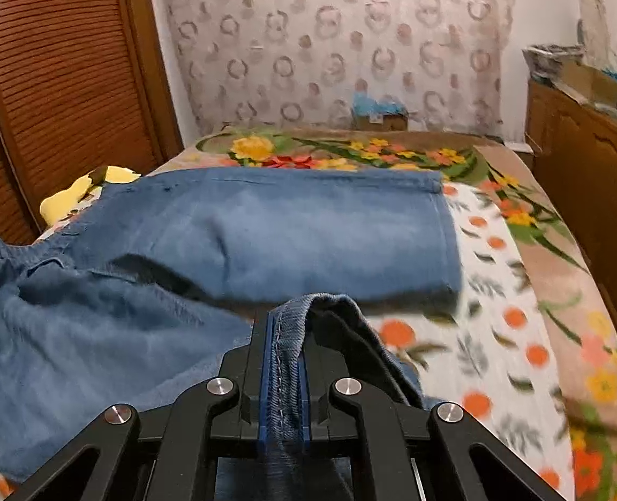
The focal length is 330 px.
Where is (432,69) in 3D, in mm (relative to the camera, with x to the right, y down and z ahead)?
(770, -1080, 1719)

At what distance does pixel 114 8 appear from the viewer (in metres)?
0.926

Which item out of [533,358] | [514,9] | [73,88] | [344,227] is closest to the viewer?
[533,358]

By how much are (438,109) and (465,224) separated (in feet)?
6.192

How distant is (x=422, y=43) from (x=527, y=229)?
1.492 metres

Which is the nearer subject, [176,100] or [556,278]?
[556,278]

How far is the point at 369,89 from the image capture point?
189.8 cm

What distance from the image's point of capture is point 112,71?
1019 mm

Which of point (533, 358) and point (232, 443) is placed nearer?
point (232, 443)

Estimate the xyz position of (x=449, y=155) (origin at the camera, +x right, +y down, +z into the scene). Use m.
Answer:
(0.539, -0.353, 1.156)

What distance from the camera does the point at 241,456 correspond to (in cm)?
6.8

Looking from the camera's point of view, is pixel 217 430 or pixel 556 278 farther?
pixel 556 278

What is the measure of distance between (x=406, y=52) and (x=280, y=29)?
2.574 feet

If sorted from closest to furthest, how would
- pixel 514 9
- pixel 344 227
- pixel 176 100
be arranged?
pixel 344 227
pixel 514 9
pixel 176 100

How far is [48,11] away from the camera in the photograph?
638 mm

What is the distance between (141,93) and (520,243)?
1478mm

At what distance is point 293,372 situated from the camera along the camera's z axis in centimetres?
8.8

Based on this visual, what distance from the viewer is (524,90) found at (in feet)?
5.345

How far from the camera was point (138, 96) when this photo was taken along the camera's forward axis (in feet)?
3.940

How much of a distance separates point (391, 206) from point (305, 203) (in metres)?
0.090

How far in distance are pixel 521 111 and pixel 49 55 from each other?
2.457 meters

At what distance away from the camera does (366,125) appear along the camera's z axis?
1790 millimetres

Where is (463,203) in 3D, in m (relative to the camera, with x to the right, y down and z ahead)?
(0.167, -0.049, 0.331)
